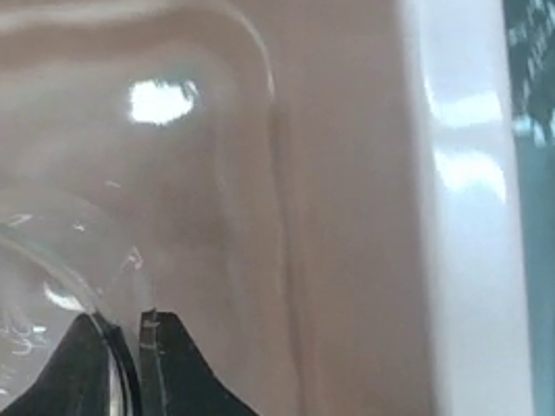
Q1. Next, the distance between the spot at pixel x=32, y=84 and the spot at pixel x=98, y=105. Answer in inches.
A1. 0.8 in

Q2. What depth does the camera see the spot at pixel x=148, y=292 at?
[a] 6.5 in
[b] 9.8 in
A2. b

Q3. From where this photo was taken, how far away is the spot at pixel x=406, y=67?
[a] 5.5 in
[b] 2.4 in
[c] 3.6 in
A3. a

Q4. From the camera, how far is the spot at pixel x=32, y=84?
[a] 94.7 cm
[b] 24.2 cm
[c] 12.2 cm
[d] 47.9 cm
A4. b

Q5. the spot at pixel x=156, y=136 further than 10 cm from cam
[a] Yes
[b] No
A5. a

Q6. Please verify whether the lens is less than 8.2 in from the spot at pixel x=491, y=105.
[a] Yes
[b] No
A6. a

